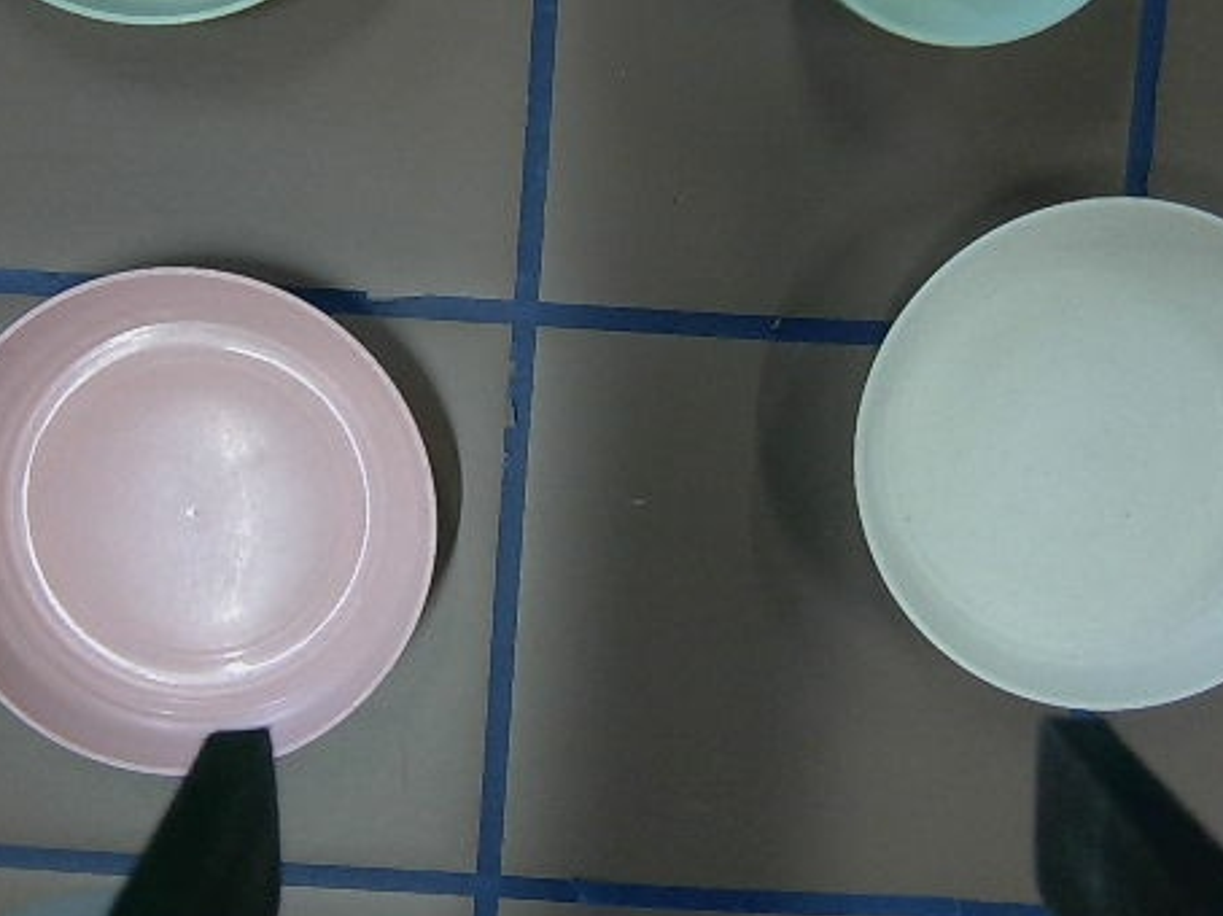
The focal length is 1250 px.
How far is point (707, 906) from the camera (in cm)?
52.1
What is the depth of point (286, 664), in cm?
51.0
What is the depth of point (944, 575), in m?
0.498
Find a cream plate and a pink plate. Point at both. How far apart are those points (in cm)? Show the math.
Cream plate: pixel (1116, 427), depth ≈ 50.0 cm
Pink plate: pixel (181, 502), depth ≈ 50.9 cm
Offset in the image plane ≈ 37.8 cm
Depth offset = 50.9 − 50.0 = 0.9 cm
Distance = √(offset in the image plane² + depth offset²) = √(37.8² + 0.9²) = 37.8 cm
